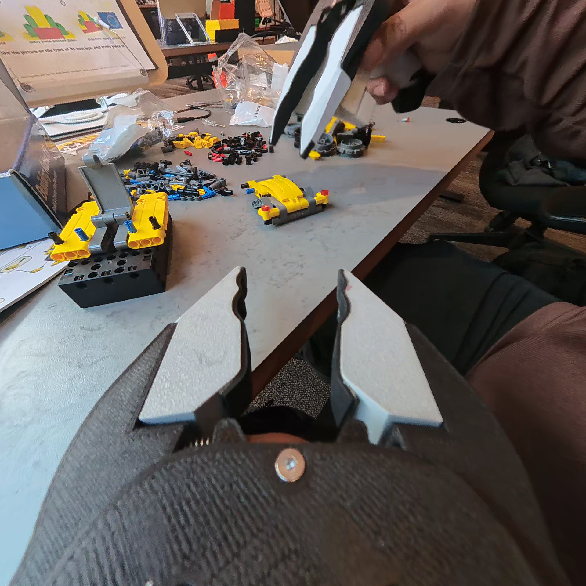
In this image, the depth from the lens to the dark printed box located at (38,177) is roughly 225 millimeters.
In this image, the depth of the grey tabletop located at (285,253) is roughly 211 millimeters.
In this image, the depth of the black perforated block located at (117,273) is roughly 167 millimeters.
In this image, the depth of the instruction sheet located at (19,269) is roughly 200 millimeters.
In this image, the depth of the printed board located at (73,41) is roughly 410 millimeters.
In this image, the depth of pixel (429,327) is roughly 264 millimeters.
